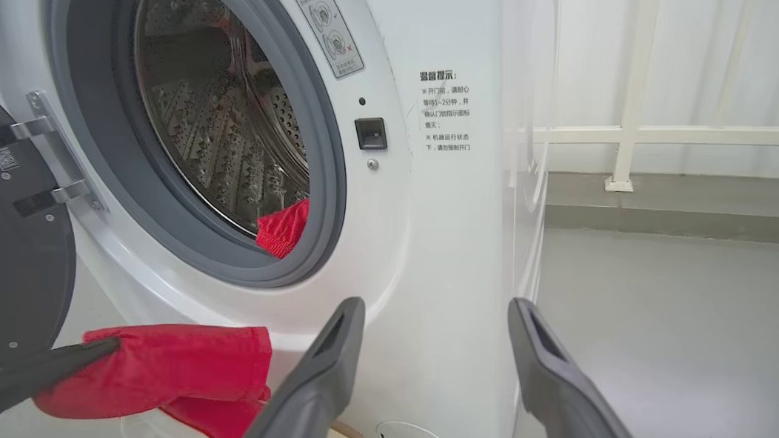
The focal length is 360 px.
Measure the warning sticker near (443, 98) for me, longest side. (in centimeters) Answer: 4.6
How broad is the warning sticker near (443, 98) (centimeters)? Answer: 3.0
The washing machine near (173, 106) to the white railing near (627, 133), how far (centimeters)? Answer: 94.9
